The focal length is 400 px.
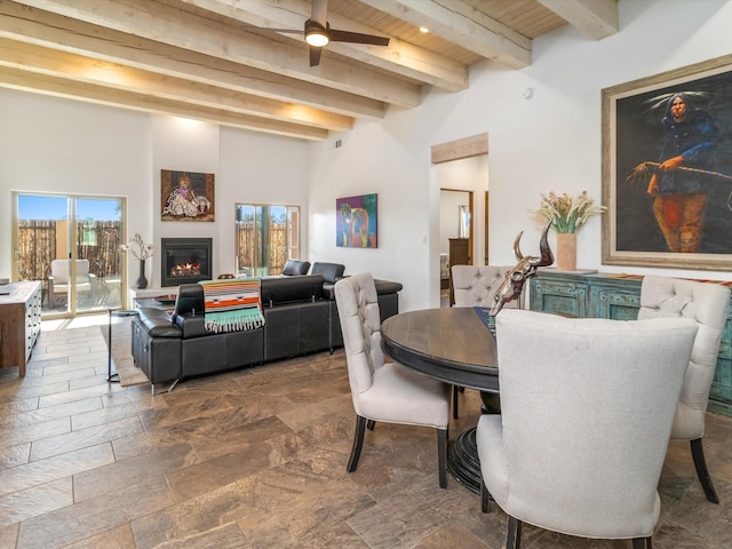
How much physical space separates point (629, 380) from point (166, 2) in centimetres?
465

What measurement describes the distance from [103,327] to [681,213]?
7320 millimetres

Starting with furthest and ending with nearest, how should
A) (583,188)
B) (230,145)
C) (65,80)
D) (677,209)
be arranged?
(230,145)
(65,80)
(583,188)
(677,209)

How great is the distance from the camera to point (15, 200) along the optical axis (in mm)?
6410

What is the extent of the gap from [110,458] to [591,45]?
5.33 m

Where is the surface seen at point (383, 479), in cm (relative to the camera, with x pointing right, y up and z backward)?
(10, -112, -220)

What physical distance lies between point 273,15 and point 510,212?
3.22 m

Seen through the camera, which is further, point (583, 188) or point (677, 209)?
point (583, 188)

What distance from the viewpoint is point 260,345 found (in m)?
4.02

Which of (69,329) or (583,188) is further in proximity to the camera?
(69,329)

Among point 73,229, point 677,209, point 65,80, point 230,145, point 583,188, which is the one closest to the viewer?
point 677,209

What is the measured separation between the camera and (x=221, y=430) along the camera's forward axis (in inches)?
109

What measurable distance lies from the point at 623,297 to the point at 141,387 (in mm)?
4226

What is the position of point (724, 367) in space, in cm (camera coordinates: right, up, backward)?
(260, -68, -293)

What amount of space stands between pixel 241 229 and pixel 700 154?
7.44m

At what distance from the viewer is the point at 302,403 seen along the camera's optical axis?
324 cm

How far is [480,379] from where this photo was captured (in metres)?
1.72

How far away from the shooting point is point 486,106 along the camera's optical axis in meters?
5.07

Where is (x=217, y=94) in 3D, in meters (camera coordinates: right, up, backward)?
(-2.17, 2.64, -5.93)

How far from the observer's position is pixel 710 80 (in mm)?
3256

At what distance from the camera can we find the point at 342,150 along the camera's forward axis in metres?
7.90

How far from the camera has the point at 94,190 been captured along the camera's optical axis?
6938mm

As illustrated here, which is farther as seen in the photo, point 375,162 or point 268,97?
point 375,162
